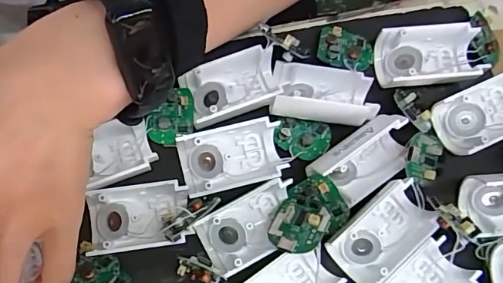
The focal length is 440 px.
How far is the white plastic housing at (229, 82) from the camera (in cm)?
26.0
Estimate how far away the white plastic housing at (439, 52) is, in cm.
26.9
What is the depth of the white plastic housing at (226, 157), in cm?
25.1
